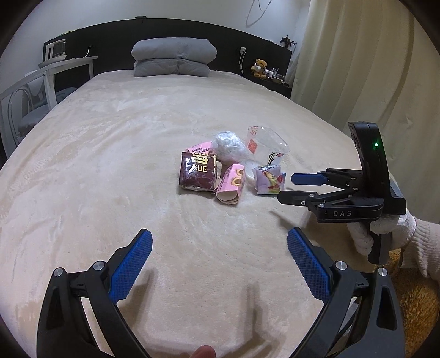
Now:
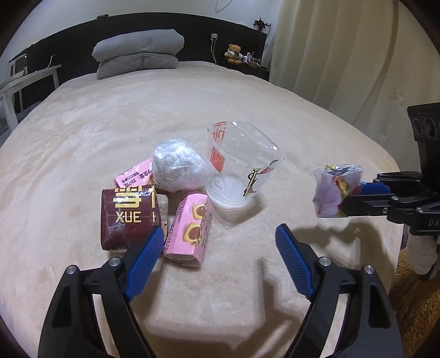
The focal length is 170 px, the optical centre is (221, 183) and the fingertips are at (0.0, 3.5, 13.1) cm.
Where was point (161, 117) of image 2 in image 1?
[207, 118]
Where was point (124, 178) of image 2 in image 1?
[193, 149]
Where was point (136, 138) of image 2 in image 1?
[190, 130]
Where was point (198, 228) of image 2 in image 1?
[240, 179]
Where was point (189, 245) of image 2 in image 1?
[235, 186]
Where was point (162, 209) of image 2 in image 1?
[218, 169]
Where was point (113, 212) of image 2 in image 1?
[191, 164]
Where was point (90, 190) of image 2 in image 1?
[161, 156]
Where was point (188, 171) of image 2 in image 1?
[236, 150]
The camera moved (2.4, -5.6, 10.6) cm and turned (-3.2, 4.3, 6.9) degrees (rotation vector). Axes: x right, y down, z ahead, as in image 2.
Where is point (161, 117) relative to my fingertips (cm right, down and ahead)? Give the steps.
In image 1: (207, 118)
Lens distortion: too large to triangulate
Depth by eye ~ 29.5 cm
Right of the camera ~ -11.5 cm
Down from the camera ~ -12.6 cm
Offset = (right, down, depth) - fingertips = (-11.5, -12.6, 29.5) - (0.0, 3.5, 13.1) = (-11.5, -16.1, 16.4) cm
Would closing now pinch that exact spot? no
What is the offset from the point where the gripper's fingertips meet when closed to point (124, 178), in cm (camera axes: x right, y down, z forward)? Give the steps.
In image 1: (193, 149)
Lens distortion: too large to triangulate
Depth by eye ~ 14.6 cm
Right of the camera ~ -9.4 cm
Down from the camera ~ -0.5 cm
Offset = (right, down, depth) - fingertips = (-9.4, -0.5, 14.6) - (0.0, 3.5, 13.1) = (-9.4, -4.0, 1.5) cm
Would closing now pinch that exact spot? no
